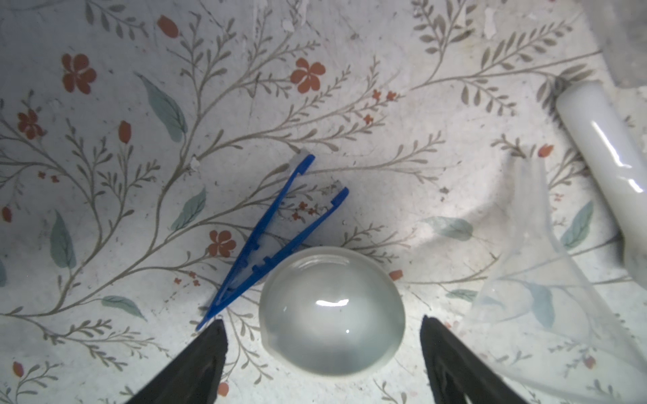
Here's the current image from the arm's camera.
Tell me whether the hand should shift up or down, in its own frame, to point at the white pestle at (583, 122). The gripper should go up.
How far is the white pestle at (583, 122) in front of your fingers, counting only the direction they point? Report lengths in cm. Close to 3.2 cm.
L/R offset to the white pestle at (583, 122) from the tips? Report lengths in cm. Estimate: 10.5 cm to the right.
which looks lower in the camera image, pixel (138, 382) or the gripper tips In the camera image, pixel (138, 382) appears lower than the gripper tips.
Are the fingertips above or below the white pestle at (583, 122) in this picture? In the picture, the fingertips are below the white pestle at (583, 122).
